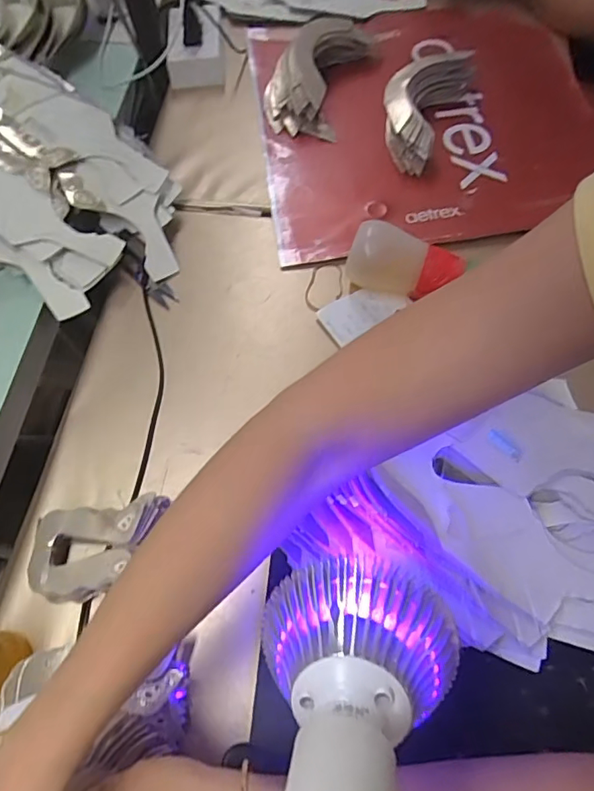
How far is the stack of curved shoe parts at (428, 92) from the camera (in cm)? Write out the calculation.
Edge pixels: (468, 50), (400, 172)
Real span ≈ 16.9 cm
Apparent span = √((468 - 400)² + (172 - 50)²) = 140 px
Focal length ≈ 520 px
Distance from the camera = focal length · real span / apparent span = 520 · 16.9 / 140 = 62.8 cm
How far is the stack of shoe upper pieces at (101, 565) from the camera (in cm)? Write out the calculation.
Edge pixels: (35, 530), (168, 506)
Real span ≈ 11.0 cm
Apparent span = √((168 - 35)² + (530 - 506)²) = 135 px
Distance from the camera = focal length · real span / apparent span = 520 · 11.0 / 135 = 42.4 cm
